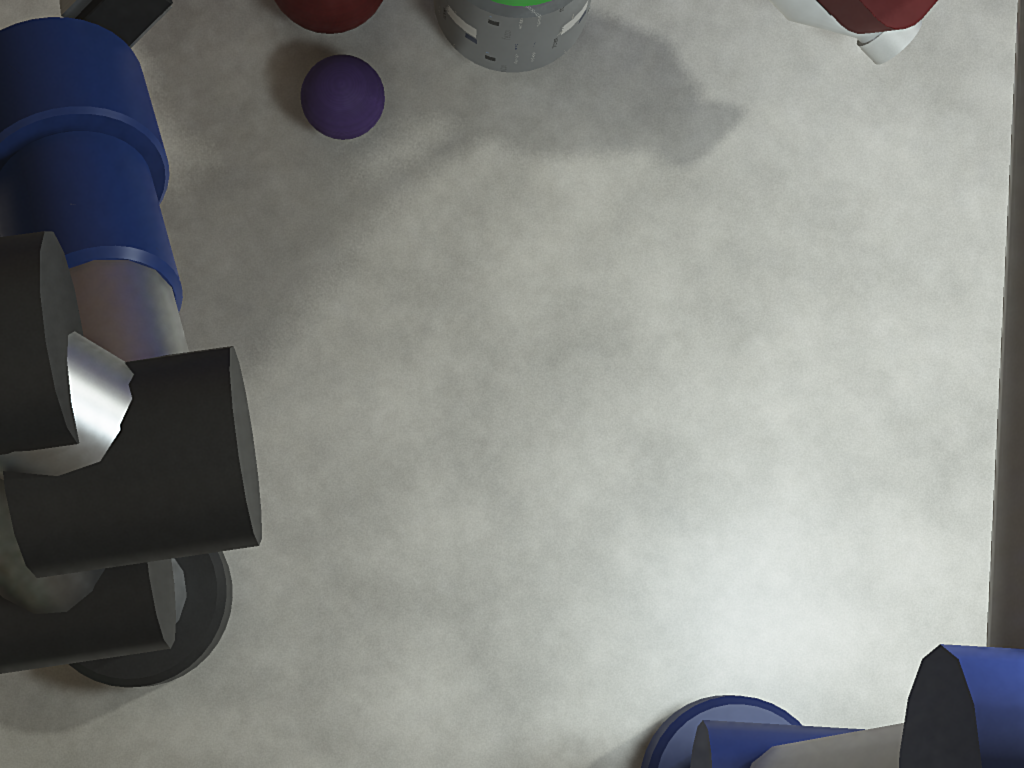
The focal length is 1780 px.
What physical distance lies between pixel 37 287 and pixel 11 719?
0.41 metres

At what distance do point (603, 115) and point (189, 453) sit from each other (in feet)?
1.41

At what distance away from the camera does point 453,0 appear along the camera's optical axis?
868 millimetres

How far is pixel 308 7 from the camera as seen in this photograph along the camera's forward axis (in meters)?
0.89

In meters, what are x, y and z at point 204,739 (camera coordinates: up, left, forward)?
(-0.174, 0.151, 0.874)

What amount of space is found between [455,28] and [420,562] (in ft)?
0.88

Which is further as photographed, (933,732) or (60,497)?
(60,497)

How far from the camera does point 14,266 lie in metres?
0.53

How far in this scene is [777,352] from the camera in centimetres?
91.8

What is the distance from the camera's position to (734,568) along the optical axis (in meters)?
0.90

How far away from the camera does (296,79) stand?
929 mm

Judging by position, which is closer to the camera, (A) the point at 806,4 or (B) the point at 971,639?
(A) the point at 806,4

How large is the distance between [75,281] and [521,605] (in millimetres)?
350

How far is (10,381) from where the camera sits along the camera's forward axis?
1.731 feet

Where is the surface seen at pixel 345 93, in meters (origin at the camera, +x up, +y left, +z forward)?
(0.144, 0.083, 0.885)

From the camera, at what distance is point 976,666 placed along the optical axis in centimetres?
38.4
